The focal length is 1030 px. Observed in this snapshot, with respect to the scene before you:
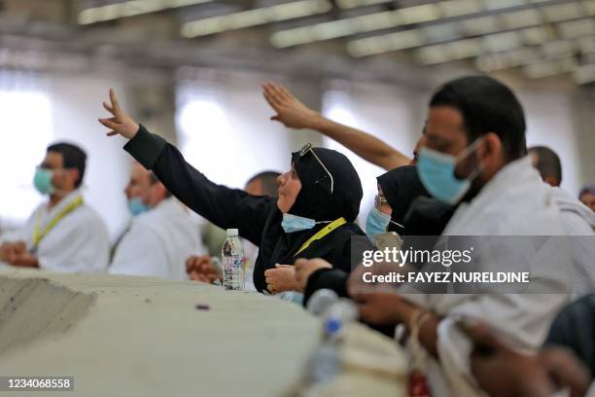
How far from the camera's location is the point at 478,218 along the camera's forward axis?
8.23ft

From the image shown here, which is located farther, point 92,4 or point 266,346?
point 92,4

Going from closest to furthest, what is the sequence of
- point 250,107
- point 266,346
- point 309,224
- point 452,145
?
1. point 266,346
2. point 452,145
3. point 309,224
4. point 250,107

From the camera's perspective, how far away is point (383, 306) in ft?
8.30

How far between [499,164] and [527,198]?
13 centimetres

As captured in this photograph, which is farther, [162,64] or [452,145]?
[162,64]

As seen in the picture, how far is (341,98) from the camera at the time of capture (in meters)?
19.8

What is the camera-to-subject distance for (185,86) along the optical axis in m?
16.8

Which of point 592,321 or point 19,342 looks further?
point 19,342

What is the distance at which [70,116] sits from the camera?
1492 centimetres

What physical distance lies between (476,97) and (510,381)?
72cm

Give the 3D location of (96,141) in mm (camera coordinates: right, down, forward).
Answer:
(-2952, -836, 15172)

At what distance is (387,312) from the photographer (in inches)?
99.6

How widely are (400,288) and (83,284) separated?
214 centimetres

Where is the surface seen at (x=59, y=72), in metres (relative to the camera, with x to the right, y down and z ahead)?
(-3.46, -1.83, 15.03)

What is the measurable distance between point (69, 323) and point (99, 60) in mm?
12388

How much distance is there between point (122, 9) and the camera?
15617mm

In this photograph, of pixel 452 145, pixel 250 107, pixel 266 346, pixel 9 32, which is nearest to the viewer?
pixel 266 346

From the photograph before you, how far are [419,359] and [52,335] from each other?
1.51 metres

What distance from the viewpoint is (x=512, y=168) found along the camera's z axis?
8.34 feet

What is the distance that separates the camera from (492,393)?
2.29m

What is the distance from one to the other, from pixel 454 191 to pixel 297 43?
15887mm

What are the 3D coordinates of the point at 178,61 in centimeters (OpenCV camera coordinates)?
(-191, -219, 1658)
